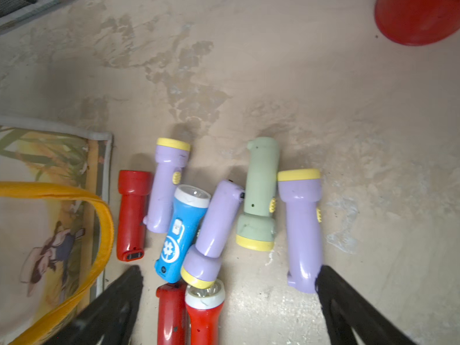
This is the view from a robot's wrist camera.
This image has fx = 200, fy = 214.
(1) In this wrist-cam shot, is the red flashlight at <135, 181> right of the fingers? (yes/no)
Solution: No.
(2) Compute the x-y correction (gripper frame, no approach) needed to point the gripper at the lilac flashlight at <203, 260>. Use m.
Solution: Left by 0.03 m; down by 0.10 m.
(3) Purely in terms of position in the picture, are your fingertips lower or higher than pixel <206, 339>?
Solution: Higher.
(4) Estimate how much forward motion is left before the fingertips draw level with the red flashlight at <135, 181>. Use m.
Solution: About 0.17 m.
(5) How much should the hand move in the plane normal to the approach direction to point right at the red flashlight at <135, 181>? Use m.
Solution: Left by 0.13 m; down by 0.05 m.
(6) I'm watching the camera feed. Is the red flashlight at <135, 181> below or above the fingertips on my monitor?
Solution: Above.
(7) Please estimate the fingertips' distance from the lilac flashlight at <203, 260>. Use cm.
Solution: About 15 cm.
